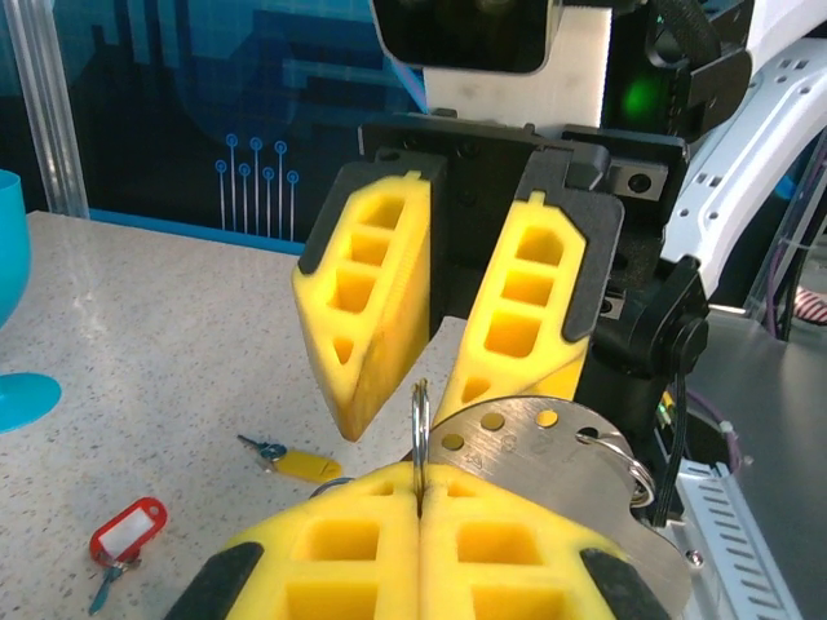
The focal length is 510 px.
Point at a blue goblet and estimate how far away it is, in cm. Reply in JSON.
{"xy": [30, 394], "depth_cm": 37.9}
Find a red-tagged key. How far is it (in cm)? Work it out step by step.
Pixel: (119, 541)
Endpoints: (116, 515), (140, 548)
Span in pixels = sqrt((140 - 116)^2 + (548 - 515)^2) = 41 px
Physical span: about 2.2 cm
Depth = focal length * physical span / span in pixels = 510 * 2.2 / 41 = 27.4 cm
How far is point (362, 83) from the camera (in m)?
0.647
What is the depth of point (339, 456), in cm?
36.3
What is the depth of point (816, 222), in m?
0.591
